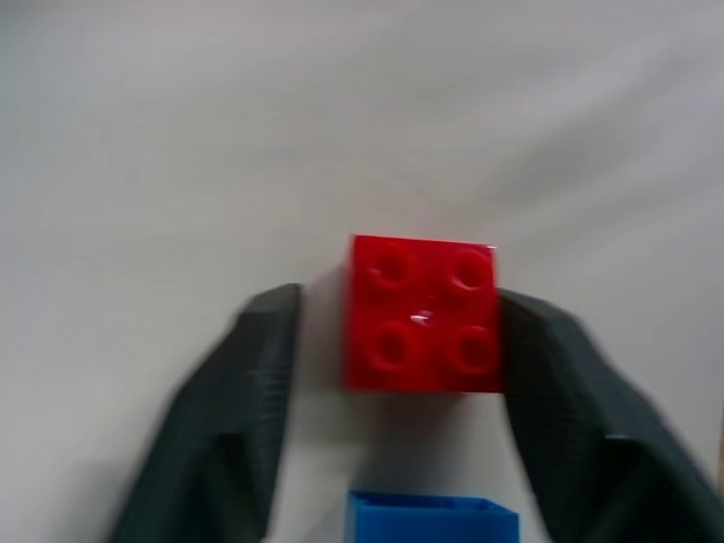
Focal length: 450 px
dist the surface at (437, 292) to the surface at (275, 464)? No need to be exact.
Around 2 inches.
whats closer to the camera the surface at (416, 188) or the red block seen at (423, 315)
The red block seen at (423, 315).
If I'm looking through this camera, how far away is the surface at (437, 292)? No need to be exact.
Around 4 inches.
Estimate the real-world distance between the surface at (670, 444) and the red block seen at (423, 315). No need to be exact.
Around 2 inches.
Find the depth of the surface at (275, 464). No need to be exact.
Around 3 inches.
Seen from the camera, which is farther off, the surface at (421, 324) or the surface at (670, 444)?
The surface at (421, 324).
